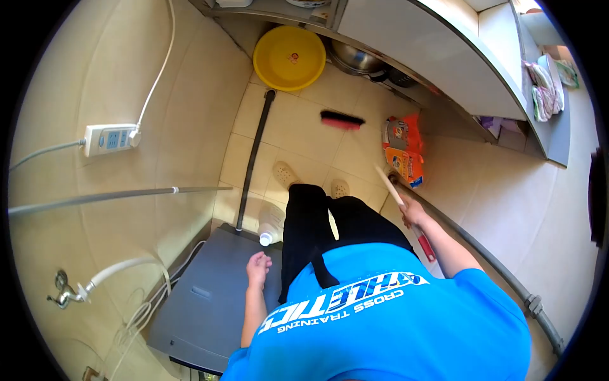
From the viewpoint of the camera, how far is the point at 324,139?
3.363 feet

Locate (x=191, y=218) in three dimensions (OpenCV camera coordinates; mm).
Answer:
(-608, 115, 890)

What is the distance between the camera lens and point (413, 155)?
2.451 ft

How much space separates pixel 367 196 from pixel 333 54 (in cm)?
79.1

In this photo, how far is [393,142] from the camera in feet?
2.98

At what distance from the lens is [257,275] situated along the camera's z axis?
49.8 cm

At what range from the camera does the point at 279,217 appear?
1.02 metres

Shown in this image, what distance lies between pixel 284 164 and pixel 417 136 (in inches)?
27.05

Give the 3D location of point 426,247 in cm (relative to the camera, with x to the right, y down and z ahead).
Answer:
(30.5, 12.9, 42.1)

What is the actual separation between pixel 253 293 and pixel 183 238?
0.58m

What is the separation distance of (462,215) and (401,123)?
50.2cm

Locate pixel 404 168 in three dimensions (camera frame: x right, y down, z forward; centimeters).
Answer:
(46.0, -13.3, 84.0)

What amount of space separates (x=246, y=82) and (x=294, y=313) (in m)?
1.08

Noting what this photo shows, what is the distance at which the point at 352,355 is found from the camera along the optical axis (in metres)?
0.14

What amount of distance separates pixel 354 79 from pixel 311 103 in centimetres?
28.8

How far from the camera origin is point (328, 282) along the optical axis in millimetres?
293

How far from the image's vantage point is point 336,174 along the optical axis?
107.5 cm

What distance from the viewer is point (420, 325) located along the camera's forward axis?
0.445ft
